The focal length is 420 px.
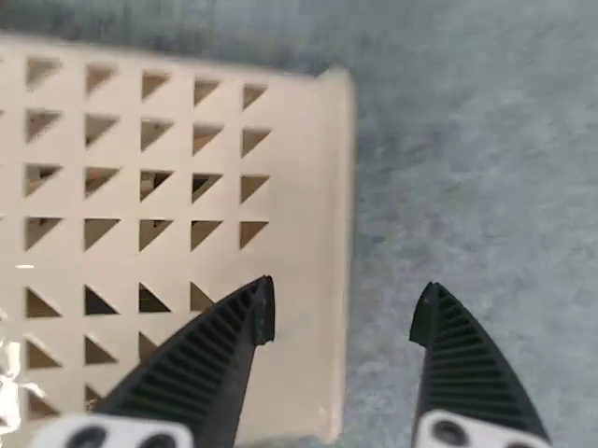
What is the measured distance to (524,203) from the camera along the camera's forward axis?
0.826ft

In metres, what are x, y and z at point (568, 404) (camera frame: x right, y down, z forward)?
(0.175, 0.119, 0.271)

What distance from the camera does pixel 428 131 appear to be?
0.235 m

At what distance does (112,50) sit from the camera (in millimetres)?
192

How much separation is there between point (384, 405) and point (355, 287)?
0.233ft

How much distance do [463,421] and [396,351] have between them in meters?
0.172

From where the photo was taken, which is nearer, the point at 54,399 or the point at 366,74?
the point at 54,399

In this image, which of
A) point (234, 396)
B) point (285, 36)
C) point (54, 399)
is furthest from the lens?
point (285, 36)

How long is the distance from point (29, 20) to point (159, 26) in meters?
0.053

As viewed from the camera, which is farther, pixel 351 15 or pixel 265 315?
pixel 351 15

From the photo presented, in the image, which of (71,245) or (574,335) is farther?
(574,335)

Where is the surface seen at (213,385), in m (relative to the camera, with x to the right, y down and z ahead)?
(-0.017, 0.034, 0.088)

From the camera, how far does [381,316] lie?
0.790 ft

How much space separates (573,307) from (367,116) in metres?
0.178

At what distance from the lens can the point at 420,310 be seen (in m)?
0.125

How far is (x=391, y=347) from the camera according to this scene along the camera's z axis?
0.797 ft

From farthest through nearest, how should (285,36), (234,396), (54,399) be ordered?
(285,36) → (54,399) → (234,396)

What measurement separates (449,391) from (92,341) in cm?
10.9

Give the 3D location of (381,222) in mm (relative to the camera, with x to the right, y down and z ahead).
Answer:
(48, 2, 235)

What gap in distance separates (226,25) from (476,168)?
0.156 metres

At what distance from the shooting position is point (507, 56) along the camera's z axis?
24.2cm

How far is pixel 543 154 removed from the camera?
25.2cm

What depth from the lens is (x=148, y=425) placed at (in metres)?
0.076
